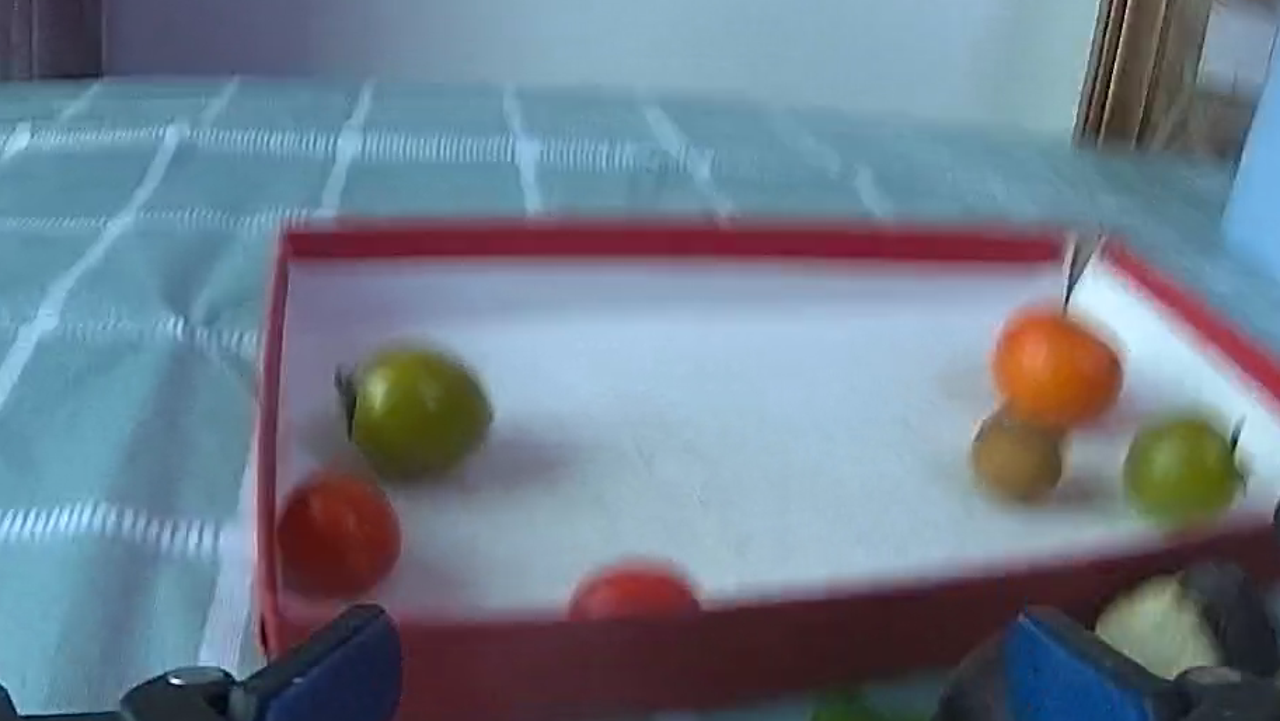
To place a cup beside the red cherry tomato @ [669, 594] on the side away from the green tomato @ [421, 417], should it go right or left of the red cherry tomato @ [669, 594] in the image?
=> right
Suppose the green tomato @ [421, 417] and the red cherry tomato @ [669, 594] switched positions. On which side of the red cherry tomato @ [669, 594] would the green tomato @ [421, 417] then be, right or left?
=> right
